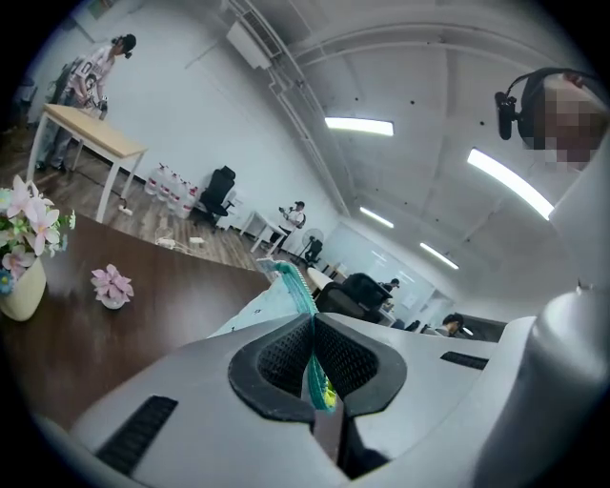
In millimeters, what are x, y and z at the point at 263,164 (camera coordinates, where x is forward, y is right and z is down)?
(2993, -1071, -1820)

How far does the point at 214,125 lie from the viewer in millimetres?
1900

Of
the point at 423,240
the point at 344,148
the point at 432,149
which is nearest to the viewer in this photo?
the point at 432,149

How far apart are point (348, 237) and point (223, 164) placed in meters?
4.732

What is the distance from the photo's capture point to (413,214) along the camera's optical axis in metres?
4.148

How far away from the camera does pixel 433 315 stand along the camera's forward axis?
359.2cm

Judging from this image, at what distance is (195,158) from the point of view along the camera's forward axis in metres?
2.029

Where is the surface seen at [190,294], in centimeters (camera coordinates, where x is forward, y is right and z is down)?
(35.4, -36.7, 15.5)

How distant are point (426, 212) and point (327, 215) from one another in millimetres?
3455

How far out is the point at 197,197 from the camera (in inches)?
94.31

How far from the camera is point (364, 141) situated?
9.841 ft

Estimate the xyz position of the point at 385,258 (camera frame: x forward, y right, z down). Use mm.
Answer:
(4813, 2694, 550)

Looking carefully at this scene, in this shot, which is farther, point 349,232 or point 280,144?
point 349,232

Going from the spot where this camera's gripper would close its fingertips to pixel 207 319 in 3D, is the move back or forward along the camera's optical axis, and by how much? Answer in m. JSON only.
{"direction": "forward", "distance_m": 0.223}

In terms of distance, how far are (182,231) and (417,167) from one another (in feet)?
15.115

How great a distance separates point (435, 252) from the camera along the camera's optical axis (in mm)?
3232

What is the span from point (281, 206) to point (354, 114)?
2.909 meters

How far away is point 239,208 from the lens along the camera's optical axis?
2.947m

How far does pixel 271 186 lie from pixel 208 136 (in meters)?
1.802

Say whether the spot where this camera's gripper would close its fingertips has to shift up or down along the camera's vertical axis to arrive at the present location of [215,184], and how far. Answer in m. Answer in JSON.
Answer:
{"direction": "up", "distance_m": 1.188}

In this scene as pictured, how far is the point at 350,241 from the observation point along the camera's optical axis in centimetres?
552.0

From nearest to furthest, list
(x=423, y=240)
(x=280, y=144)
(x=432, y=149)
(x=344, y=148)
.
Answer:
(x=432, y=149)
(x=280, y=144)
(x=344, y=148)
(x=423, y=240)

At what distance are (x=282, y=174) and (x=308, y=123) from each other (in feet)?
4.723

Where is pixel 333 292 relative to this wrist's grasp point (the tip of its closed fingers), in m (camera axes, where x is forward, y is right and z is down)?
(0.788, 0.140, 0.261)

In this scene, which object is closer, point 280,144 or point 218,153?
point 218,153

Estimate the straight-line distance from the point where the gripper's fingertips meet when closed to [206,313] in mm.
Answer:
424

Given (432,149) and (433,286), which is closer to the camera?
(432,149)
